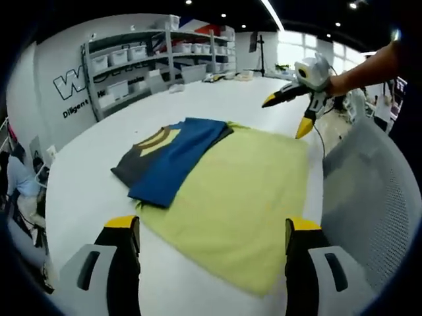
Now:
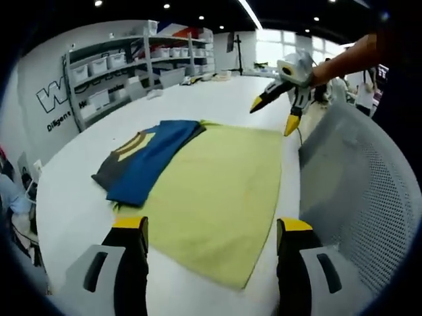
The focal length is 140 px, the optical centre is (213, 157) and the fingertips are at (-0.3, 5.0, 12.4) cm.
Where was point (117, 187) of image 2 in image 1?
[140, 185]
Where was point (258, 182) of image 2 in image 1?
[285, 192]
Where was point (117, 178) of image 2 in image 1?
[139, 174]
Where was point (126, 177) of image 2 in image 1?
[150, 174]
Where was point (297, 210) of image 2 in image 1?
[318, 222]
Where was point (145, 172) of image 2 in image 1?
[171, 171]
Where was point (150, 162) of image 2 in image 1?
[177, 161]
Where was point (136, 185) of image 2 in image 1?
[161, 184]
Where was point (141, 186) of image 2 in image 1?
[167, 186]
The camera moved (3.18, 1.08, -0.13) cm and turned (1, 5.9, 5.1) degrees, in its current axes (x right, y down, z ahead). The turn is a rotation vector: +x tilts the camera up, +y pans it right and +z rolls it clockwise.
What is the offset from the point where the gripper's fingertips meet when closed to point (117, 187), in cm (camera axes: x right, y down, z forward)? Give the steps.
In image 1: (140, 185)
Lens distortion: too large to triangulate
Depth ≈ 22.3 cm
Right of the camera ≈ -18.8 cm
Down from the camera ≈ 6.0 cm
Offset = (right, down, depth) - fingertips = (-18.8, 6.0, 22.3) - (-0.3, 5.0, 12.4) = (-18.5, 1.0, 9.9) cm
Between the fingers? no
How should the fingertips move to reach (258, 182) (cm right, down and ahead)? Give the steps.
In image 1: (285, 192)
Lens distortion: too large to triangulate
Depth ≈ 23.3 cm
Right of the camera ≈ 7.9 cm
Down from the camera ≈ 4.4 cm
Offset = (right, down, depth) - fingertips = (7.9, 4.4, 23.3) - (-0.3, 5.0, 12.4) = (8.2, -0.6, 10.9) cm
Between the fingers? no
